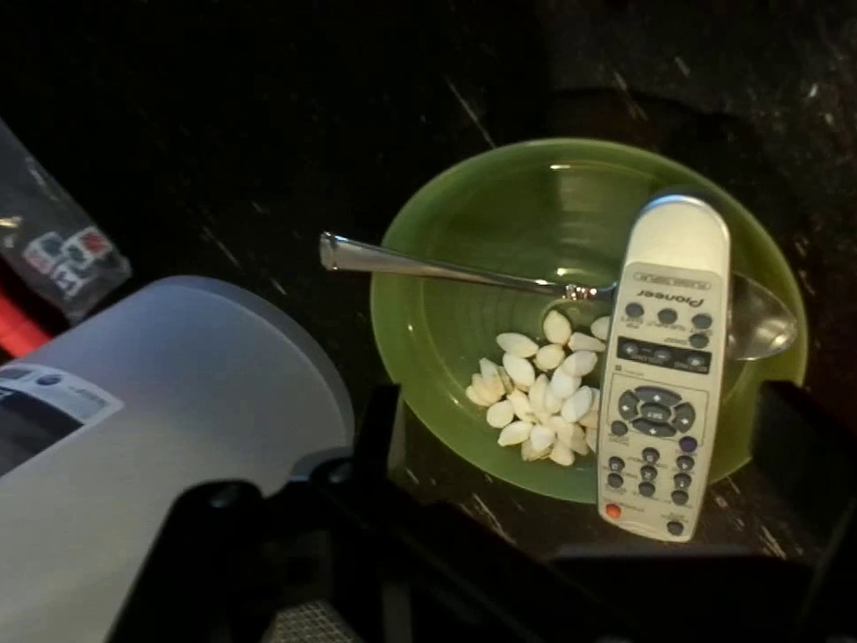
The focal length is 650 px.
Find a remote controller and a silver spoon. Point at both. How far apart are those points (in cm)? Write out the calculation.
Remote controller: at (662, 375), depth ≈ 22.3 cm
Silver spoon: at (454, 271), depth ≈ 27.8 cm
Gap across the image ≈ 8.1 cm
Depth gap = 27.8 − 22.3 = 5.5 cm
Total distance = √(gap across the image² + depth gap²) = √(8.1² + 5.5²) = 9.8 cm
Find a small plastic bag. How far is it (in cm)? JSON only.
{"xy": [18, 205], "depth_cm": 36.5}
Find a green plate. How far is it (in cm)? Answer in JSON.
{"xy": [463, 191], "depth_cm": 27.5}
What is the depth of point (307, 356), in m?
0.354
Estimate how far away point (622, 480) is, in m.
0.245
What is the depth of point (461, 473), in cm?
37.7
